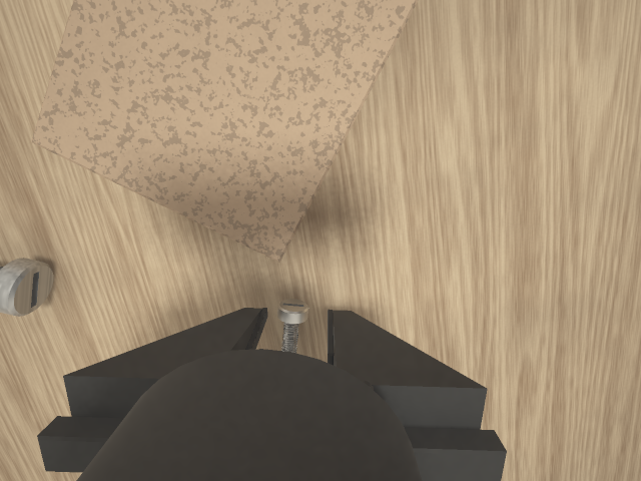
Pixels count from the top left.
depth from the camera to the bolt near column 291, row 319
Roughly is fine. about 118 millimeters
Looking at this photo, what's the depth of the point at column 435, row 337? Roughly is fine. about 135 millimeters
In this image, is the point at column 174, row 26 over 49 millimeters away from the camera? yes
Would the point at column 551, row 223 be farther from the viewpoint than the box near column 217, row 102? yes
